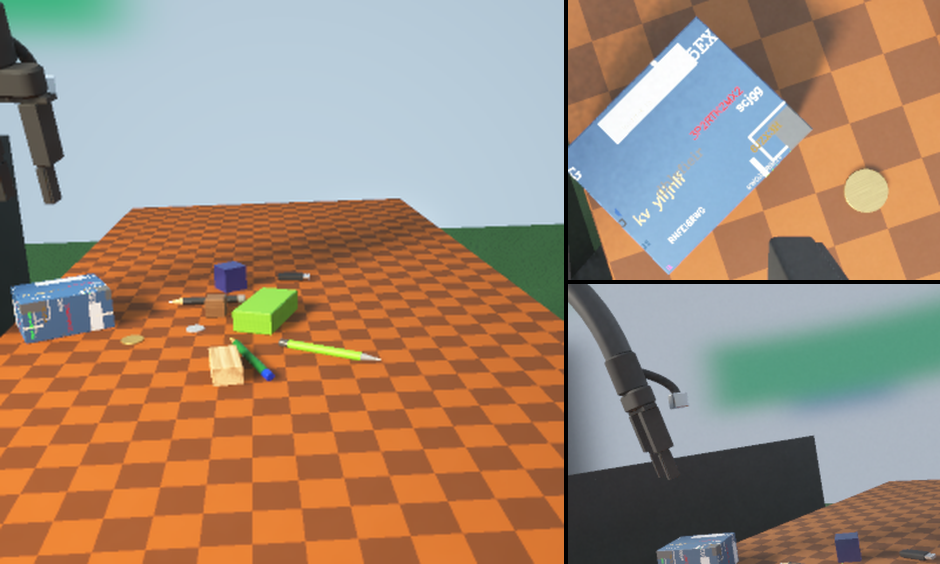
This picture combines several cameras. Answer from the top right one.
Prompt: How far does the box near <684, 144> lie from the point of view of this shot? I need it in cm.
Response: 20.7

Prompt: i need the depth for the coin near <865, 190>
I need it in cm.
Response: 26.7

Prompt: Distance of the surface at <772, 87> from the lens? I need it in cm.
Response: 26.1

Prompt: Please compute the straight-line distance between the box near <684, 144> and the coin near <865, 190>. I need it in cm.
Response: 11.6

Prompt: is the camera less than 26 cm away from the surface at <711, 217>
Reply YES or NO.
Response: YES

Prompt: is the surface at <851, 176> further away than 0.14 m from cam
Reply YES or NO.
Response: YES

